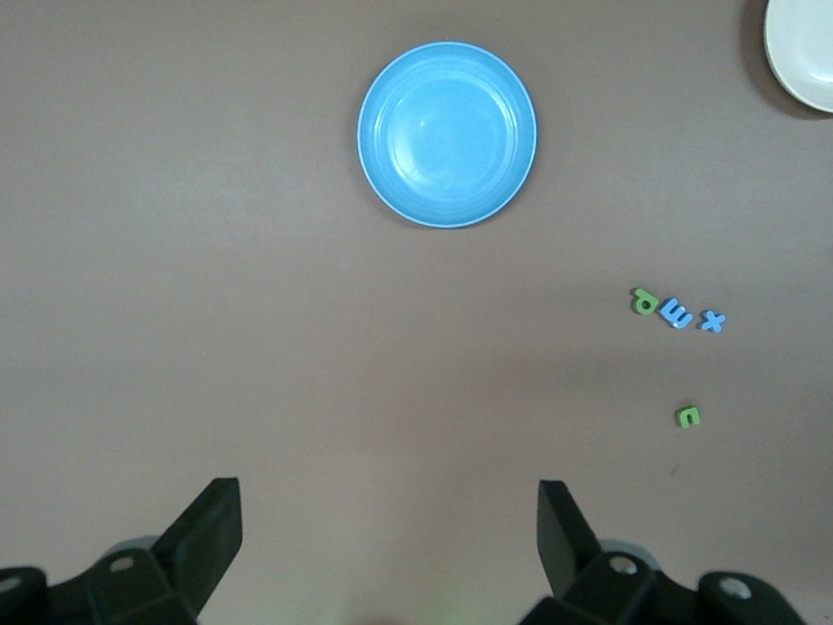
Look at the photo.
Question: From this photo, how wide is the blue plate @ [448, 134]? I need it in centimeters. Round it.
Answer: 20 centimeters.

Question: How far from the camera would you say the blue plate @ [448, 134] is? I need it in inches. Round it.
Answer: 23 inches.

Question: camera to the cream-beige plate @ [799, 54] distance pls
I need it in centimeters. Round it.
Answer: 55 centimeters.

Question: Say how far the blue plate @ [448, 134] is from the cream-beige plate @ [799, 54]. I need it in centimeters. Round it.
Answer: 40 centimeters.

